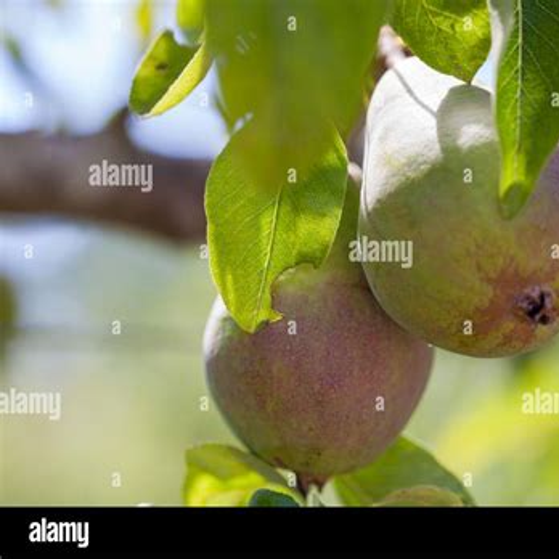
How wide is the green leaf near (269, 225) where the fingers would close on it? The green leaf near (269, 225) measures 39 millimeters across.
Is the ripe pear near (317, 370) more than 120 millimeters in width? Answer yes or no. no
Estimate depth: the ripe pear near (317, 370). The ripe pear near (317, 370) sits 594 millimeters from the camera.
